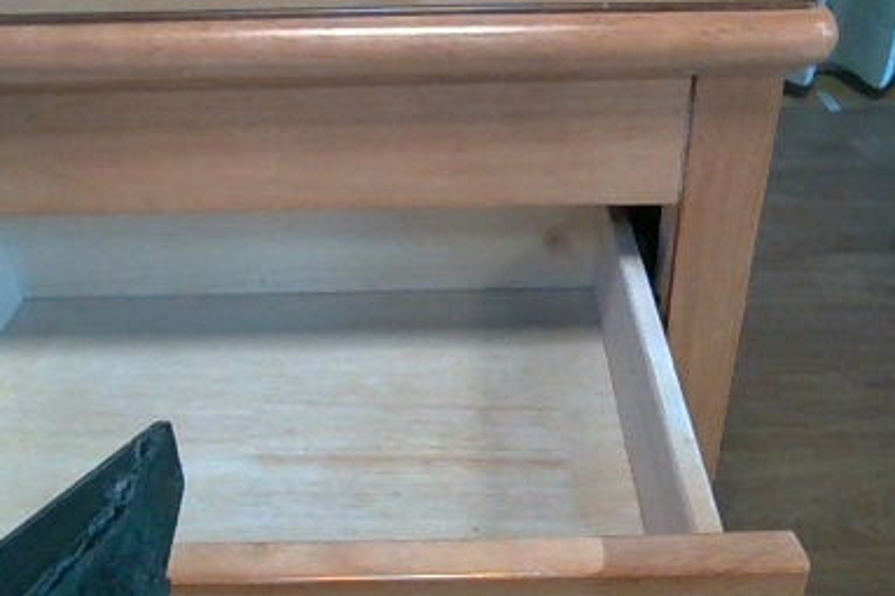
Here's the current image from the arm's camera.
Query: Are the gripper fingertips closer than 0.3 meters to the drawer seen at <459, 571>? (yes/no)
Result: Yes
